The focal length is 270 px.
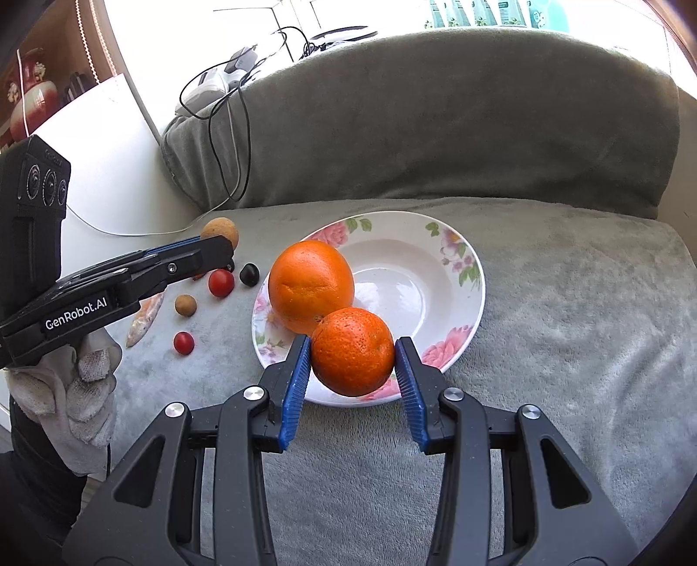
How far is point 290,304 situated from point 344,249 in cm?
9.8

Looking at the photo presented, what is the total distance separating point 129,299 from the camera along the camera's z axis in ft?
0.264

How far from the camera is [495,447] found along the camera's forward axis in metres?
0.062

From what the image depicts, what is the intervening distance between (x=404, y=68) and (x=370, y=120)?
7.6 cm

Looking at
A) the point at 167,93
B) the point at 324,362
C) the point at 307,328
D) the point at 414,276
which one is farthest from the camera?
the point at 167,93

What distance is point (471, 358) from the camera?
158 millimetres

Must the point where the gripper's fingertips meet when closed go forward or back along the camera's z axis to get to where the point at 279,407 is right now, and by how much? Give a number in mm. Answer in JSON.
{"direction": "back", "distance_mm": 57}

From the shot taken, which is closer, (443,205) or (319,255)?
(319,255)

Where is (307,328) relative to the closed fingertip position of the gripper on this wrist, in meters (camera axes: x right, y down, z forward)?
(-0.029, -0.001, 0.045)

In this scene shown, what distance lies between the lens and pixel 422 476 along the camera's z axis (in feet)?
0.378

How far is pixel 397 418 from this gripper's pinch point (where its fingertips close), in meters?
0.062

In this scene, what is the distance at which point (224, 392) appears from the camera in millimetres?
192

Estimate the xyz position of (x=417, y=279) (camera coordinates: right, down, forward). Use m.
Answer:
(0.055, 0.004, 0.213)

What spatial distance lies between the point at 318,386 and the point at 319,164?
28.5 cm

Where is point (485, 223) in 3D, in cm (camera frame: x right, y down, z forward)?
(13.5, -5.1, 23.9)

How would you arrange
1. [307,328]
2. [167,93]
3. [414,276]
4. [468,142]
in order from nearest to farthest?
[307,328], [414,276], [468,142], [167,93]

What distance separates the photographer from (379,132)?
0.277 m

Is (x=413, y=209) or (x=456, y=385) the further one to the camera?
(x=413, y=209)

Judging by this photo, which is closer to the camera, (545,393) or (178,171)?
(545,393)

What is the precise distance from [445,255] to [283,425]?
17.2 cm

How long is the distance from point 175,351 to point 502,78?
447mm

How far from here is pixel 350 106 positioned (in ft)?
0.859

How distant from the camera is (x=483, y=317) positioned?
0.577 feet

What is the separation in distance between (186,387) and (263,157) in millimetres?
320

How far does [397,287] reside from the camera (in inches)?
8.53

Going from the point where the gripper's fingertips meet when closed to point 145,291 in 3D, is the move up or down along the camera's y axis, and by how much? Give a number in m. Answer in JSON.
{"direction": "up", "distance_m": 0.029}

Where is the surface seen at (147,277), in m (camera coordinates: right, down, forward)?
(-0.089, 0.001, 0.093)
